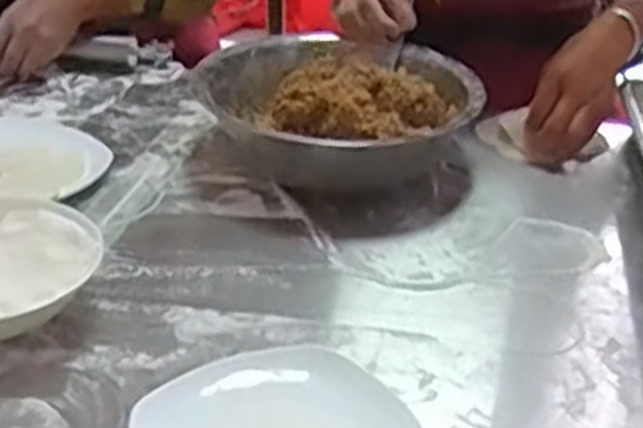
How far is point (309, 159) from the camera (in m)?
0.888
